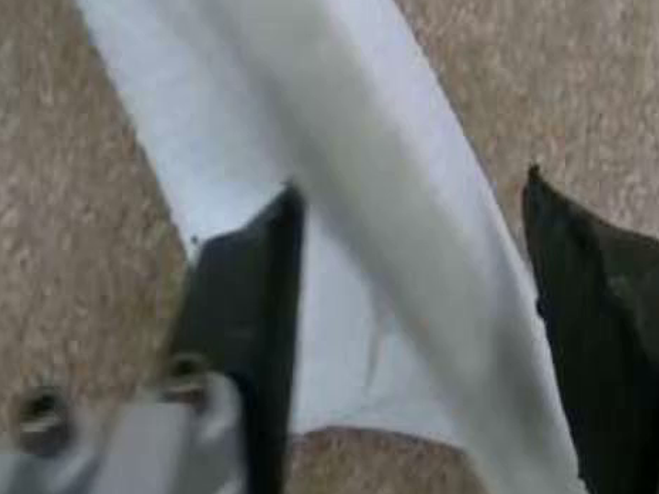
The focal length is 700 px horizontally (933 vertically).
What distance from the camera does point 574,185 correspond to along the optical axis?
8.48 inches

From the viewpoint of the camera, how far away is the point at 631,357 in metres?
0.09

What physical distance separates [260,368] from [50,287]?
103 mm

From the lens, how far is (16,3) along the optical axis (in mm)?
167

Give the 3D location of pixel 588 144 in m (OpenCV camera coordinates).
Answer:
(0.083, -0.025, 0.217)

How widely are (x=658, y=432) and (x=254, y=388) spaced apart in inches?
1.97

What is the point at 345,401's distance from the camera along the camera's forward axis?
0.18 meters

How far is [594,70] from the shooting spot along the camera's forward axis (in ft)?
0.71

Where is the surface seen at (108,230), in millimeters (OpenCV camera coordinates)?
(-55, -3, 175)

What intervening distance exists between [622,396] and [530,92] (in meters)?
0.13

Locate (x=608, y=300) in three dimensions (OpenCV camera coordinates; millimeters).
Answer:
(39, 6, 94)

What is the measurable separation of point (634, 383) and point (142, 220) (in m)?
0.13

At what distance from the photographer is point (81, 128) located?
17.2cm

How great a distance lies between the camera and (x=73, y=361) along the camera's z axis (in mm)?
173

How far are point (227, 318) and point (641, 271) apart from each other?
58mm

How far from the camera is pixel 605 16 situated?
0.22 metres

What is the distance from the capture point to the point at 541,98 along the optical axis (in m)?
0.21
